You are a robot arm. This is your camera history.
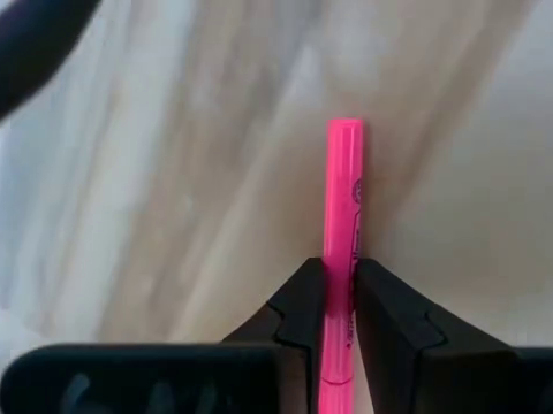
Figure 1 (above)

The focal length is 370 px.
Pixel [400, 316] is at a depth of 68 mm.
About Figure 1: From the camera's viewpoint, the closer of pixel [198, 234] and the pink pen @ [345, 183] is the pink pen @ [345, 183].
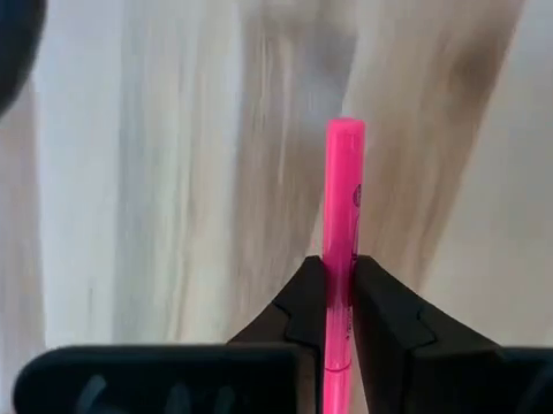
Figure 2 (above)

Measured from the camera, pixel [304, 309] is 72 mm away.
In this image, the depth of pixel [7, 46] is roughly 165 mm.
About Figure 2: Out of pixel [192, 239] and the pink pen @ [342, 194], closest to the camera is the pink pen @ [342, 194].
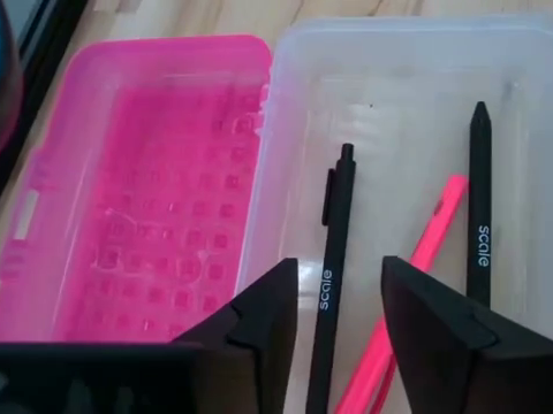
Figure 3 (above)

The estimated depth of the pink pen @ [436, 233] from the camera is 164 mm.
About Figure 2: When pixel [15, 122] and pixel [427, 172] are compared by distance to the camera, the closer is pixel [427, 172].
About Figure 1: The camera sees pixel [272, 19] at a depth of 98 mm.
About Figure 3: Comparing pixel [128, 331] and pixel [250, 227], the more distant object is pixel [128, 331].
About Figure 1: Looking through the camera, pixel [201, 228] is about 122 mm away.
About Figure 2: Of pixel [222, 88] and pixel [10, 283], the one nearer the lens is pixel [222, 88].
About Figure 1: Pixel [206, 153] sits 115 mm from the camera.
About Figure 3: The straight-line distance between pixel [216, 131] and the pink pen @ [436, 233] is 136 mm.
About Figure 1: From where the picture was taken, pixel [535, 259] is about 87 mm away.
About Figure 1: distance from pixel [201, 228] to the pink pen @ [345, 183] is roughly 52 mm
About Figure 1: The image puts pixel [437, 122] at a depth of 88 mm.
